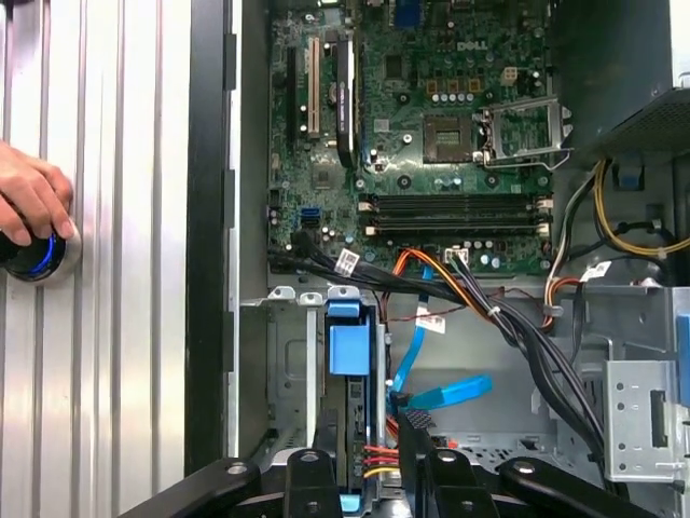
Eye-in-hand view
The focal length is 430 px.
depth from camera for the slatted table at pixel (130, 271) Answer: 41.0 cm
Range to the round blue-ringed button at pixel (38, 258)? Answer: 38.2 cm
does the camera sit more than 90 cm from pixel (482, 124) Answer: no
